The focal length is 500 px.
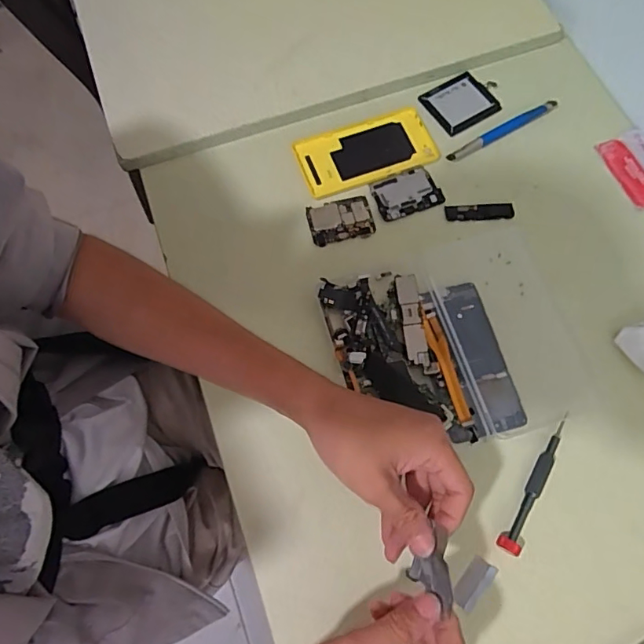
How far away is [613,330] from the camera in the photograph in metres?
0.44

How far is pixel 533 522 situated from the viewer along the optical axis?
394 mm

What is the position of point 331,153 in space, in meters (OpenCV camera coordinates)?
(0.010, -0.177, 0.520)

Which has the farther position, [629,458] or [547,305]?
[547,305]

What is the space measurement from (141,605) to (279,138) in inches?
18.43

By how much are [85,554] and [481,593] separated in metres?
0.32

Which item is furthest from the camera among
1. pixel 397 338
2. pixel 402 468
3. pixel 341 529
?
pixel 397 338

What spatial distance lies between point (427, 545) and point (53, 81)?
73.22 inches

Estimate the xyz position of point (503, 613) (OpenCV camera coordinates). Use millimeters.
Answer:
(137, 220, 374)

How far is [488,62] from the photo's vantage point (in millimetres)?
549

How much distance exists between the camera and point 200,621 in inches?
18.72

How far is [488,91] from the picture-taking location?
0.54 m

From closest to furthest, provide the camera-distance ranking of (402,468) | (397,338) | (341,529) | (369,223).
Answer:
1. (402,468)
2. (341,529)
3. (397,338)
4. (369,223)

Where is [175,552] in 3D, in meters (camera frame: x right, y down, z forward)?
(-0.141, 0.223, 0.478)

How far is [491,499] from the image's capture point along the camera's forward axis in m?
0.40

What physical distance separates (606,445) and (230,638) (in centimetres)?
82.9

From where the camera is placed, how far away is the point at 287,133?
0.53m

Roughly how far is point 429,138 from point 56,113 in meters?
1.60

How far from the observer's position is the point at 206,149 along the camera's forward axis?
0.52 metres

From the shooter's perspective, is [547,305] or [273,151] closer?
[547,305]

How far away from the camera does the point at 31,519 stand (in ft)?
1.06

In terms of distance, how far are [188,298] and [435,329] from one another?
213 mm

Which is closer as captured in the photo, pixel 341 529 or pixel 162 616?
pixel 341 529
